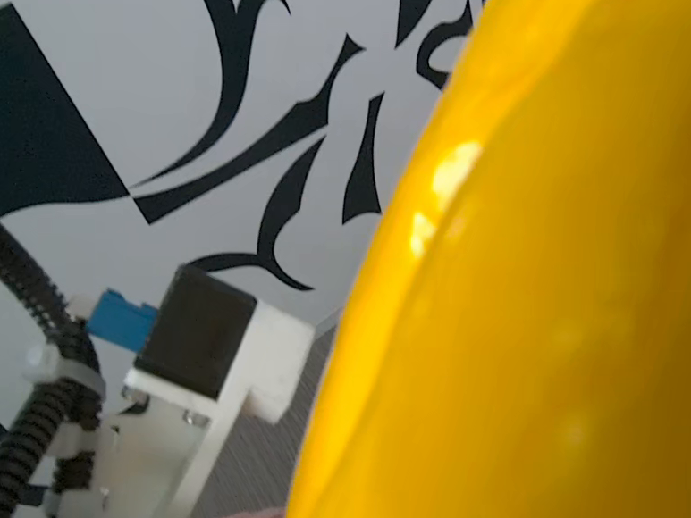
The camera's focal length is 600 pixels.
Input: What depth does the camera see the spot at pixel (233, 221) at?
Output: Roughly 51.7 centimeters from the viewpoint.
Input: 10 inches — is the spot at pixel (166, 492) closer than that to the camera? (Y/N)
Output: Y
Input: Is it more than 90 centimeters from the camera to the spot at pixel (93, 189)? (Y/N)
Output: N
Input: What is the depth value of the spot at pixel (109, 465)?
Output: I'd say 17.7 centimeters.
